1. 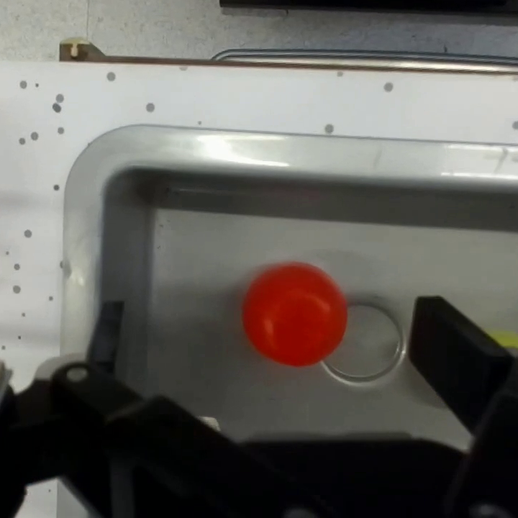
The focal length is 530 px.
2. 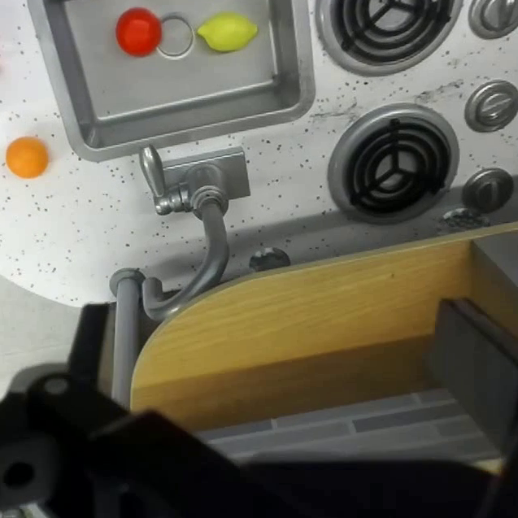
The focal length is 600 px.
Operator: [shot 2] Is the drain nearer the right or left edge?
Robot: Left.
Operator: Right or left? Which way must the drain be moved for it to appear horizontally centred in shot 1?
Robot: Left.
